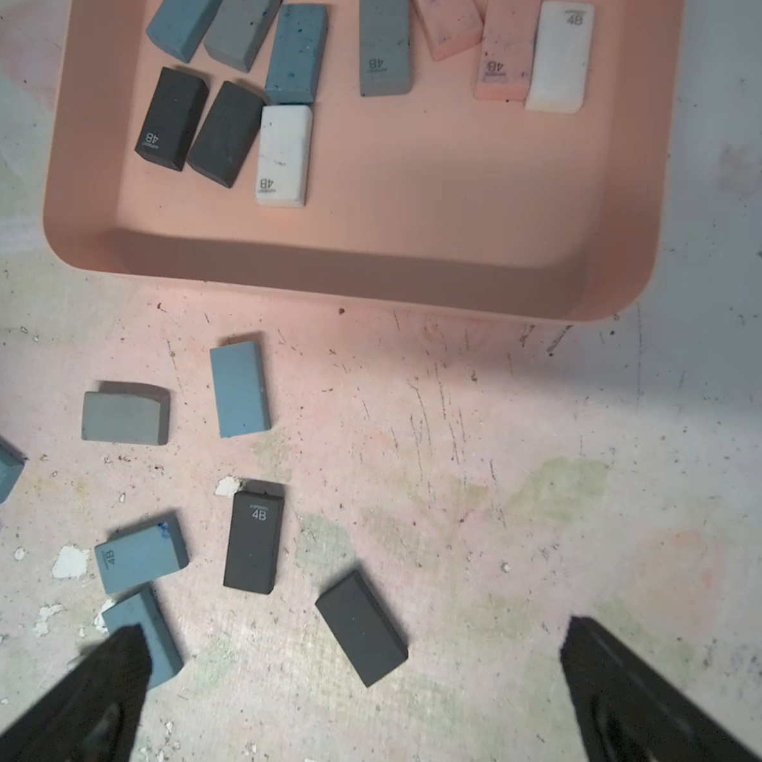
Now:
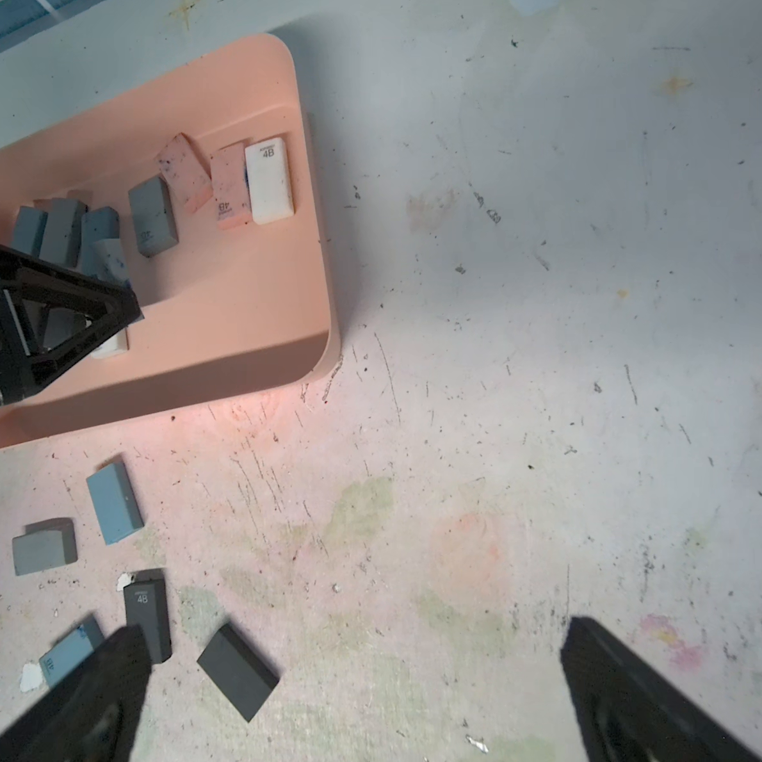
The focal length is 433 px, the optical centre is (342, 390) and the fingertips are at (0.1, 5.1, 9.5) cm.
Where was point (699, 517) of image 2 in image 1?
out of view
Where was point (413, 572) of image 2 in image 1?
[606, 575]
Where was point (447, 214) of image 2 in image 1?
out of view
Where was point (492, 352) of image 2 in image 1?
out of view
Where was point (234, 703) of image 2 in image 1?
[353, 660]
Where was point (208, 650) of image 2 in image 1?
[331, 594]
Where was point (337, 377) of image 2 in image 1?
[574, 330]
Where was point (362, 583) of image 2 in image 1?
[540, 570]
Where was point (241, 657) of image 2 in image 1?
[374, 612]
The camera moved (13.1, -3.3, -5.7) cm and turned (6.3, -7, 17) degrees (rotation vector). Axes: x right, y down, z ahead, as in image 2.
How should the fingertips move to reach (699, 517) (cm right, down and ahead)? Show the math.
Match in image 1: out of view, so can't triangulate
Estimated depth ≈ 20.3 cm
Right of the camera ≈ 16.8 cm
Down from the camera ≈ 5.5 cm
Offset = (right, down, depth) − fingertips = (16.8, 5.5, 20.3) − (0.1, 5.1, 9.5) = (16.7, 0.4, 10.8) cm
Would closing now pinch that exact spot? no
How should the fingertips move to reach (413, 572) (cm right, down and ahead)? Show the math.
Match in image 1: (606, 575)
Lens distortion: small
Without the rotation = (606, 575) rotated by (-6.3, 7, -17) degrees = (758, 547)
Disparity in x = 758 − 413 = 345 px
Pixels from centre = 758 − 342 = 416 px
Depth = (focal length × move right − pixels from centre × move ahead) ÷ disparity = (433 × 13.1 − 416 × (-5.7)) ÷ 345 = (5672.3 − (-2371.2)) ÷ 345 = 8043.5 ÷ 345 = 23.3 cm
Right of the camera ≈ 3.8 cm
Down from the camera ≈ 9.1 cm
Offset = (right, down, depth) − fingertips = (3.8, 9.1, 23.3) − (0.1, 5.1, 9.5) = (3.7, 4.0, 13.8) cm
Would closing now pinch that exact spot? no
